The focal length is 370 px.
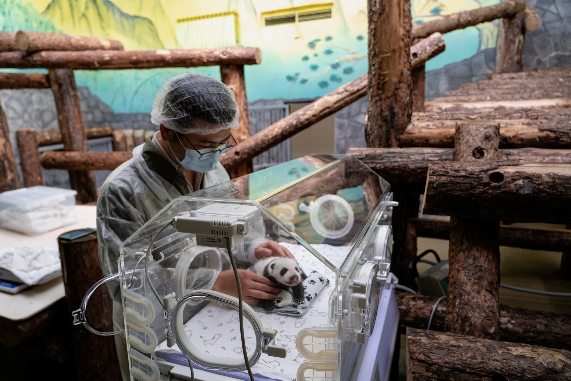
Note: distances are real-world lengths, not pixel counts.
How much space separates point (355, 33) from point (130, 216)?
21.0ft

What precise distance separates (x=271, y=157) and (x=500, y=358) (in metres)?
6.38

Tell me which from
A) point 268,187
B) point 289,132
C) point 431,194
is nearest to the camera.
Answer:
point 268,187

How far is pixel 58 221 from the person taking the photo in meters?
3.08

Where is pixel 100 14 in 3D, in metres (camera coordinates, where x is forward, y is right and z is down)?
(8.49, -4.24, -4.03)

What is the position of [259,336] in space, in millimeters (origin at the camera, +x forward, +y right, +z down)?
(955, -66, 376)

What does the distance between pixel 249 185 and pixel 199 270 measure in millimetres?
416

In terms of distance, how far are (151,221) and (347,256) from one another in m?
0.63

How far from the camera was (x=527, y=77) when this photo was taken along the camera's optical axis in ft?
17.3

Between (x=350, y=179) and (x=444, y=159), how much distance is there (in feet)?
2.50

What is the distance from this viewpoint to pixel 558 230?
11.4ft

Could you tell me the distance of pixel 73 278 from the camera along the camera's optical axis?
1.94m

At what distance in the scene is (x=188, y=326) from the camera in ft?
3.77

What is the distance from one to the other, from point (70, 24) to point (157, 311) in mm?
9237

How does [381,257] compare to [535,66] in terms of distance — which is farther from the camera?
[535,66]

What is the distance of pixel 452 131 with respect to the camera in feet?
8.78

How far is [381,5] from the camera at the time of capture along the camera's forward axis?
2633 millimetres

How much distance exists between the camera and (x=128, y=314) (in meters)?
1.19

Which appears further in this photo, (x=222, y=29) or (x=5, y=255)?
(x=222, y=29)

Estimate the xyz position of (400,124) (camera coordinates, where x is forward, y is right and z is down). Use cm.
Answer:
(279, 87, -50)

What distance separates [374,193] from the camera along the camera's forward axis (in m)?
2.00

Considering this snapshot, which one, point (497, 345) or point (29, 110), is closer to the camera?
point (497, 345)

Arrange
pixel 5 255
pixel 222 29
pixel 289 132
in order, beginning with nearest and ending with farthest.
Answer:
pixel 5 255
pixel 289 132
pixel 222 29
